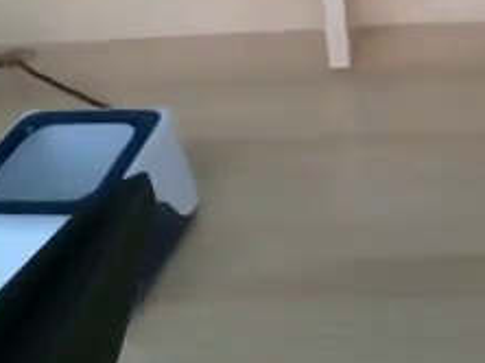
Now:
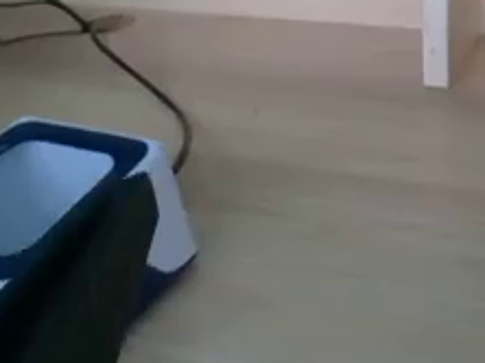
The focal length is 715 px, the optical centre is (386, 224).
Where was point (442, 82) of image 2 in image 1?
[345, 62]
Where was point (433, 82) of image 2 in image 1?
[338, 63]
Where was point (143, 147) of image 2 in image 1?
[155, 115]
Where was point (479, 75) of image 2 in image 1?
[368, 56]
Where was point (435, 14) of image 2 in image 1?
[334, 8]
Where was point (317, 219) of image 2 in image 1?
[288, 166]
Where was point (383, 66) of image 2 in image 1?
[291, 58]
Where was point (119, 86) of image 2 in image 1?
[52, 104]
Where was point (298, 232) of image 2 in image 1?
[276, 176]
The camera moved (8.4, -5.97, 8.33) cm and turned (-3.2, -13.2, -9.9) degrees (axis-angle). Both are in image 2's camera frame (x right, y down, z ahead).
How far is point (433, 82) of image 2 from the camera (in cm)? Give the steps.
In image 1: (338, 63)
Lens distortion: small
With the camera's turn undone = (338, 63) rotated by (3.2, 13.2, 9.9) degrees = (537, 26)
Shift in x = 537 - 433 = 104 px
Pixels from centre = 537 - 386 = 151 px
Depth = (focal length * move right - pixels from centre * move ahead) / shift = (715 * 8.4 - 151 * 8.33) / 104 = (6006 - 1257.83) / 104 = 4748.17 / 104 = 45.7 cm
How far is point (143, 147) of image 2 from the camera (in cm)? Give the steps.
In image 1: (155, 115)
Lens distortion: small
With the camera's turn undone = (155, 115) rotated by (3.2, 13.2, 9.9) degrees = (349, 56)
Shift in x = 349 - 143 = 206 px
Pixels from centre = 349 - 386 = -37 px
Depth = (focal length * move right - pixels from centre * move ahead) / shift = (715 * 8.4 - (-37) * 8.33) / 206 = (6006 - (-308.21)) / 206 = 6314.21 / 206 = 30.7 cm
